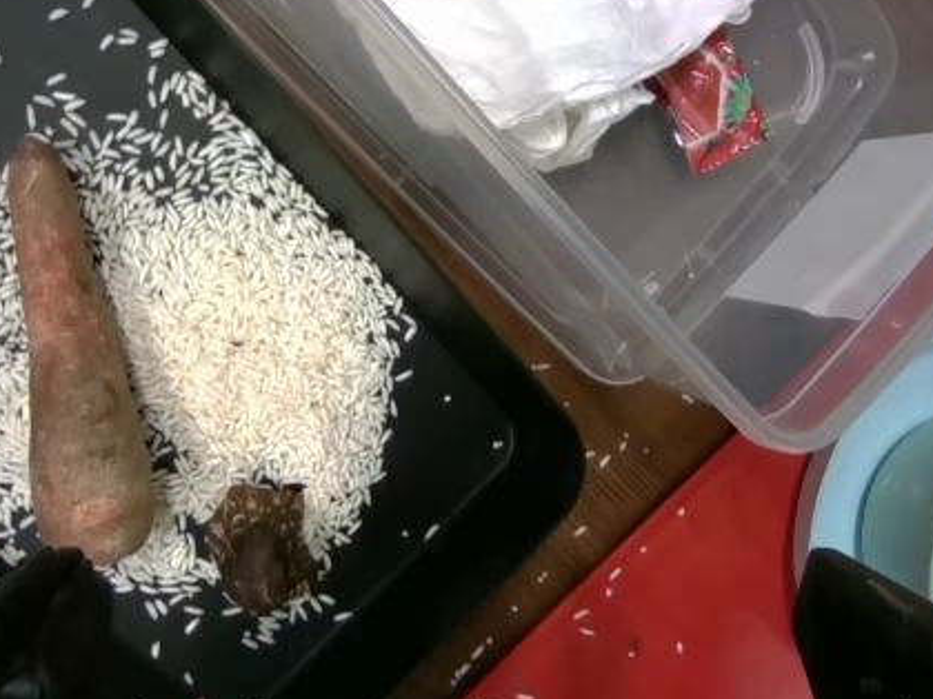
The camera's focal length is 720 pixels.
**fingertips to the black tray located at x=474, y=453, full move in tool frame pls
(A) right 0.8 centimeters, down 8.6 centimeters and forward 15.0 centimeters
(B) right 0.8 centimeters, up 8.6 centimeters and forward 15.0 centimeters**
A

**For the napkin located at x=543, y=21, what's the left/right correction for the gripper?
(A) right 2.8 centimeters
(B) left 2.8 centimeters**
A

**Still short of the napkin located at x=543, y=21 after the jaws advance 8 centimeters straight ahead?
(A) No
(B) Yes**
B

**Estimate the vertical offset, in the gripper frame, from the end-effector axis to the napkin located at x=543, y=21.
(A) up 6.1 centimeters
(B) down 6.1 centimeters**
A

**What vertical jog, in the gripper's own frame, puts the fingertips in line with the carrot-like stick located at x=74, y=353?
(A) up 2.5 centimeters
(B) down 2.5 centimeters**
B

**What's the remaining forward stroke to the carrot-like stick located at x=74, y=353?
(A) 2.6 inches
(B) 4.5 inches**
B

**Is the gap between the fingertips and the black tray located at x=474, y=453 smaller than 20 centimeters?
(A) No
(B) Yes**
B

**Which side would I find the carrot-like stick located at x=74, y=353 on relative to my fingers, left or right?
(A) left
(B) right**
A

